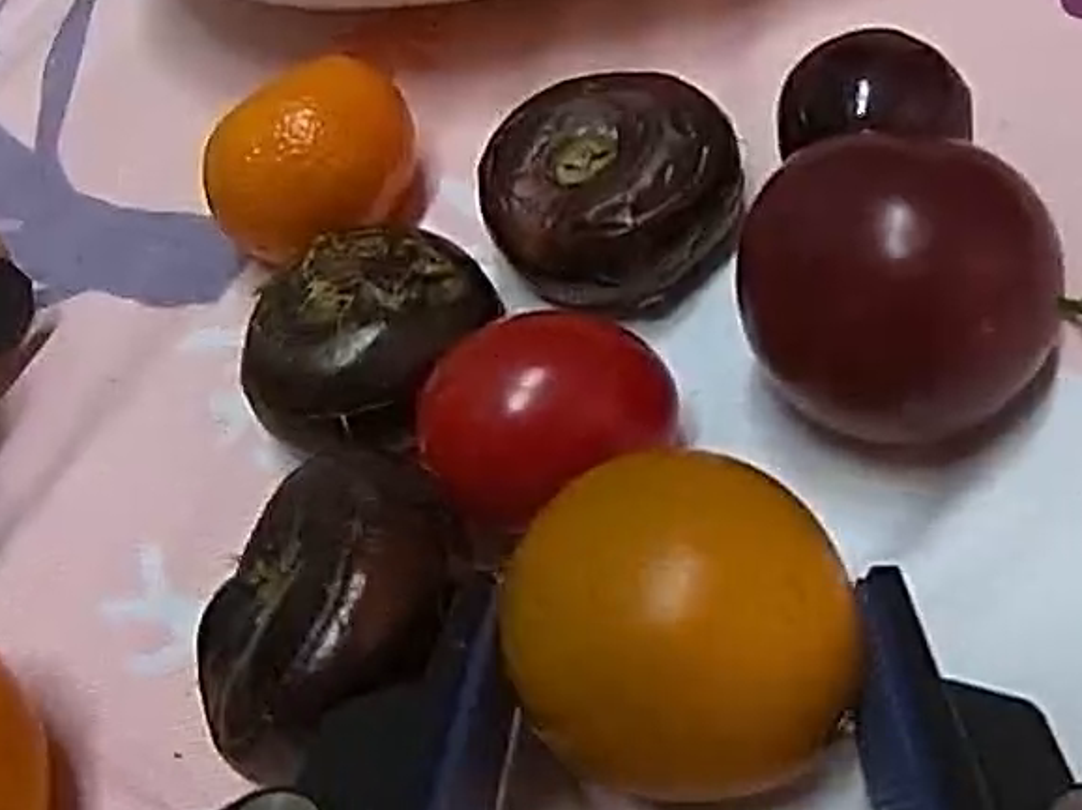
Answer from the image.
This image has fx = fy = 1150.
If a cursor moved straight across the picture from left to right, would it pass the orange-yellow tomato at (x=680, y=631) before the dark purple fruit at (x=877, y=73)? yes
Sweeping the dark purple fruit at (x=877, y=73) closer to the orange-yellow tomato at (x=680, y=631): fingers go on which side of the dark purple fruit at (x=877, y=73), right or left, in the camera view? right
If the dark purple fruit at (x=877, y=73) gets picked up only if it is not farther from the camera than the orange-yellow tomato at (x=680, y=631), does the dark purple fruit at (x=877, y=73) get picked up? no
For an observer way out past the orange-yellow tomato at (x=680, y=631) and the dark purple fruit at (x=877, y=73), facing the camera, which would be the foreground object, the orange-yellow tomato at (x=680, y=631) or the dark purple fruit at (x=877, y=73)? the dark purple fruit
